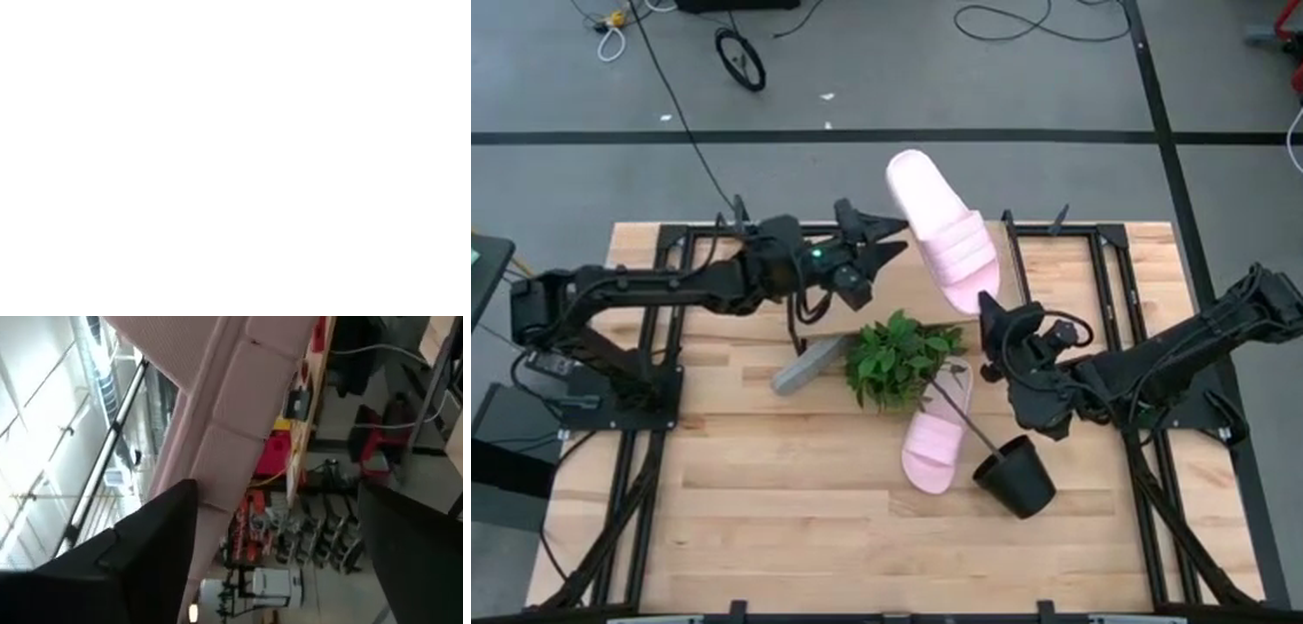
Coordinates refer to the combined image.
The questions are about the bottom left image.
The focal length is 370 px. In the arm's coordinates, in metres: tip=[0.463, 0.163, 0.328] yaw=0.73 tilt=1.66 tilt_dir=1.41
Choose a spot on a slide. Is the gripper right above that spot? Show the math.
Slide: at (225, 363)
Spot straight below the gripper: (283, 499)
Gap right in the image ~ 0.024 m, after correcting for the viewing angle (in raw pixels, the point is left of the landing spot)
Gap up in the image ~ -0.031 m, after correcting for the viewing angle (in raw pixels, the point is above the landing spot)
Image right, in the arm's axes = (cos(yaw), sin(yaw)) = (cos(0.73), sin(0.73)) = (0.745, 0.667)
Image up, in the arm's axes = (-sin(yaw), cos(yaw)) = (-0.667, 0.745)
Move = gap right * image right + gap up * image up = 0.024 * (0.745, 0.667) + (-0.031) * (-0.667, 0.745) = (0.039, -0.007) m
Target = tip + move = (0.463, 0.163) + (0.039, -0.007) = (0.502, 0.156) m
Length of the move = sqrt(0.039**2 + (-0.007)**2) = 0.040 m
Lined up (within 0.02 m)? 0.040 >= 0.02, so no
